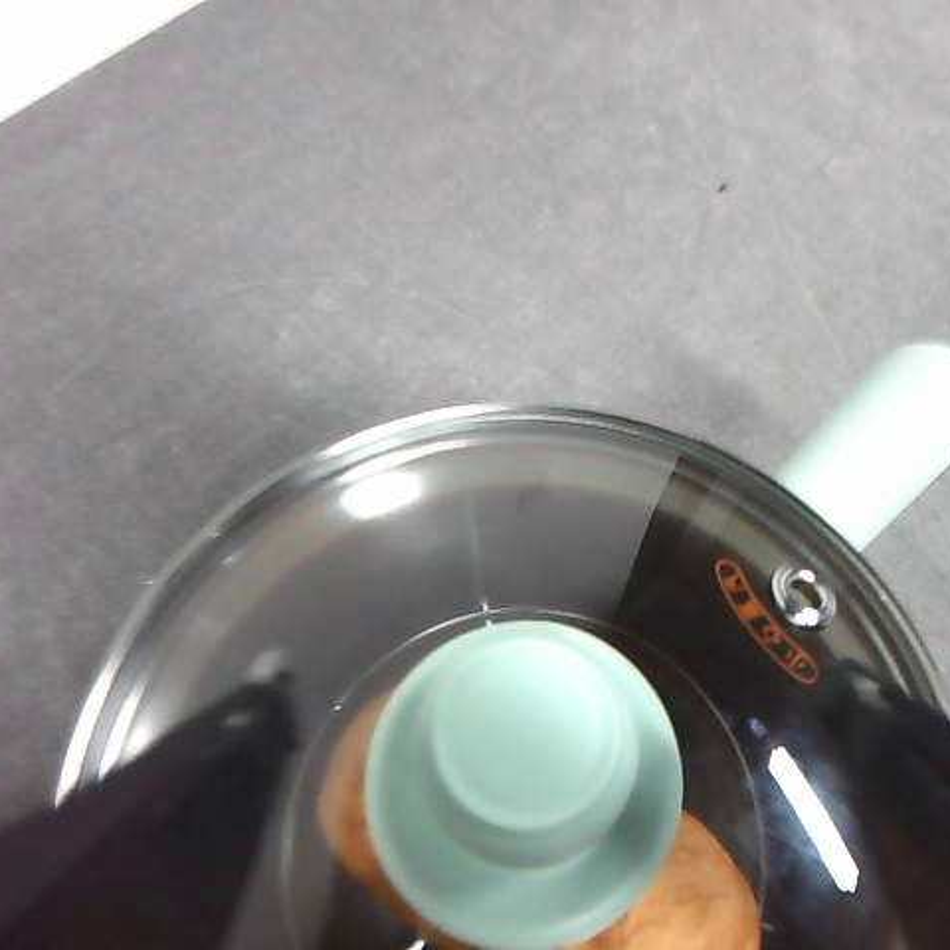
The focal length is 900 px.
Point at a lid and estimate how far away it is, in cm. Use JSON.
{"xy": [559, 628], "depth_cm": 13.8}
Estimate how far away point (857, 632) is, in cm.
17.3
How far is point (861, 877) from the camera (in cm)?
16.5
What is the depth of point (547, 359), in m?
0.379
